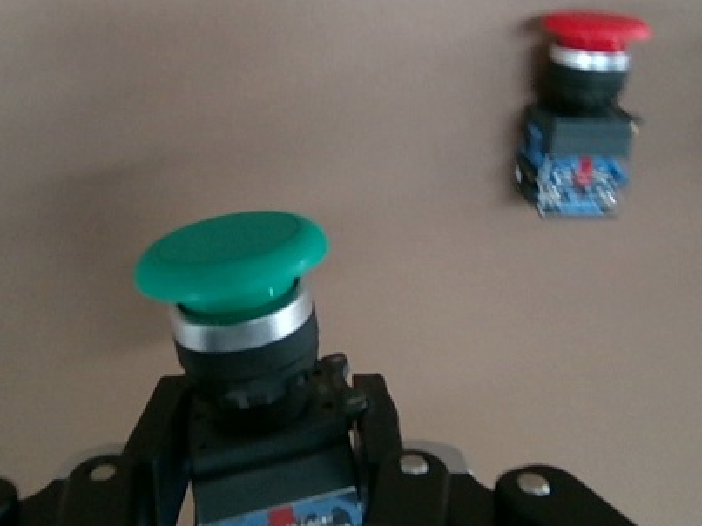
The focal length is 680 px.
With y pointing up, when moving the mouse from the green button seen at (232, 265) to the red-capped button seen at (580, 30), is the vertical offset positive or negative? -> Positive.
Rebuilding this photo as paper cutout layers, should the red-capped button seen at (580, 30) be placed in front of the green button seen at (232, 265)? -> No.
Sweeping your gaze down the frame from its upper edge, which would you notice first, the green button seen at (232, 265) or the red-capped button seen at (580, 30)? -> The red-capped button.
Is this statement false or true: the red-capped button seen at (580, 30) is not to the right of the green button seen at (232, 265)? -> False.
For the red-capped button seen at (580, 30) and the green button seen at (232, 265) to be equally far from the camera by moving only the red-capped button seen at (580, 30), should the red-capped button seen at (580, 30) go toward the camera or away from the camera? -> Toward the camera.
